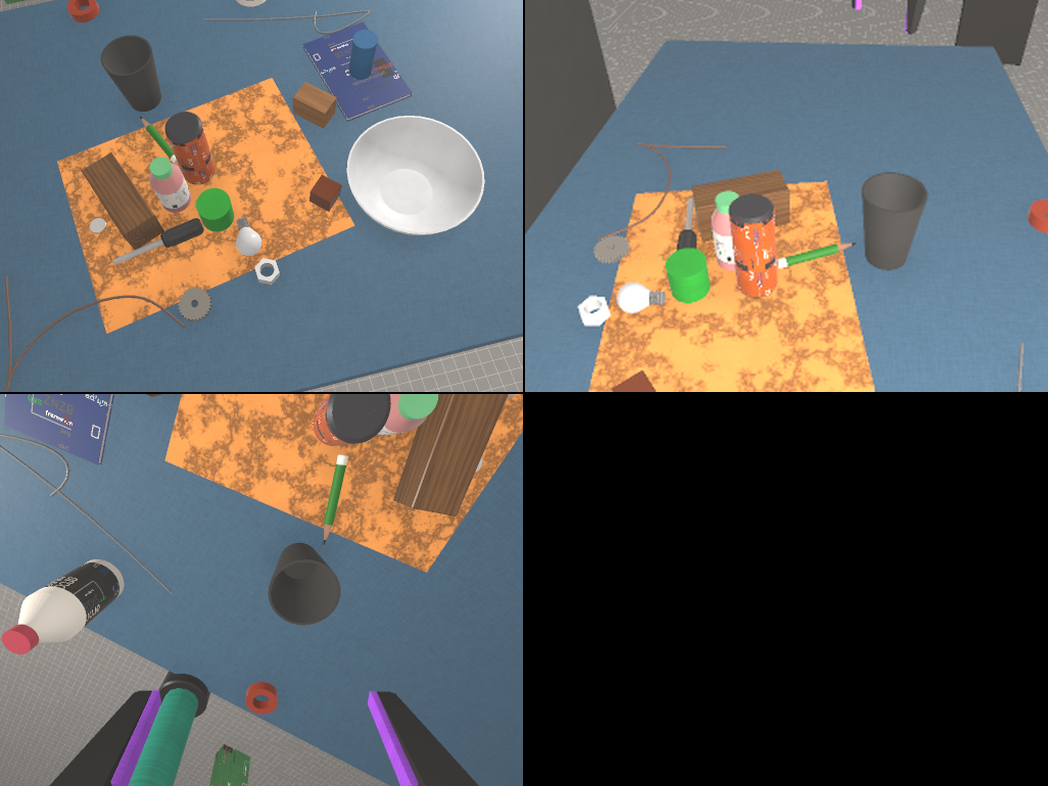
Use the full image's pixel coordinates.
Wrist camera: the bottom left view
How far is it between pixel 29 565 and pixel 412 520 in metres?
0.57

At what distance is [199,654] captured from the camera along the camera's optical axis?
0.53 m

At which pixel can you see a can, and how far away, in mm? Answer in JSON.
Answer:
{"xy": [351, 418], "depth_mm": 263}

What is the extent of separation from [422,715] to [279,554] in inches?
15.65

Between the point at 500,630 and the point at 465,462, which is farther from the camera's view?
the point at 500,630

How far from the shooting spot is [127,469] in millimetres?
418

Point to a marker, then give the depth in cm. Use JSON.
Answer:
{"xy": [334, 494], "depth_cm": 40.4}

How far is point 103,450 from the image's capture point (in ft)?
1.34

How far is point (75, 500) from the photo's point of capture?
0.44 meters

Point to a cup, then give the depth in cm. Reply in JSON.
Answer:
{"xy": [304, 586], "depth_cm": 44.3}

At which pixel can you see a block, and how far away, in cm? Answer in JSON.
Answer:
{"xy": [448, 451], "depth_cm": 33.0}

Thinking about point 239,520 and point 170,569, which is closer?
point 239,520

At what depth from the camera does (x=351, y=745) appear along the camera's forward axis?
0.60 meters

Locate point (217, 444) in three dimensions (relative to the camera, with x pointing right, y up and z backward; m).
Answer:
(-0.057, 0.186, -0.399)

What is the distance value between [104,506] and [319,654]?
39.9 centimetres

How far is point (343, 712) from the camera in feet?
1.87

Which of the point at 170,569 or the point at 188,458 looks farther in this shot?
the point at 170,569

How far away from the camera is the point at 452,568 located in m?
0.45

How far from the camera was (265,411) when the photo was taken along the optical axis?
38.1cm

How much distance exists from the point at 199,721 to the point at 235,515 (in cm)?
165.7

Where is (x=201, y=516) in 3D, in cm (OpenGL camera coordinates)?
(-8.4, 10.2, -43.8)

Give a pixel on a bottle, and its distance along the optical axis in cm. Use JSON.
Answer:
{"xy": [408, 411], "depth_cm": 28.2}
